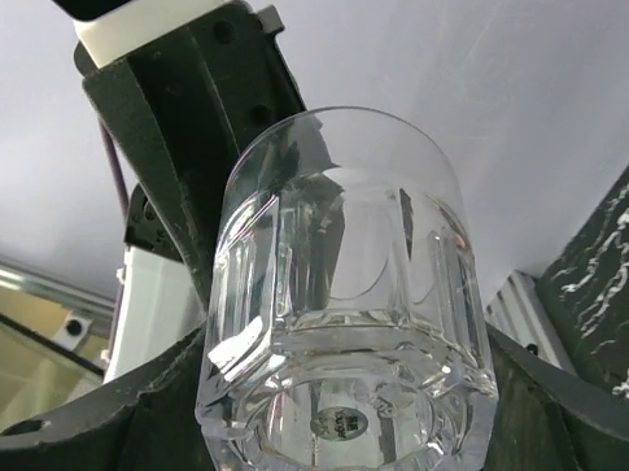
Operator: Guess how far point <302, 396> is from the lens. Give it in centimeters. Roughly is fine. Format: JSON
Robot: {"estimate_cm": 10}
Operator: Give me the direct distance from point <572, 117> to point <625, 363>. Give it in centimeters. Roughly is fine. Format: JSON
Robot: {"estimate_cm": 31}
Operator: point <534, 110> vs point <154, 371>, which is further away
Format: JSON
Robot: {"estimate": "point <534, 110>"}
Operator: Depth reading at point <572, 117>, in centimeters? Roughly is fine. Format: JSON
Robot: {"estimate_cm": 61}
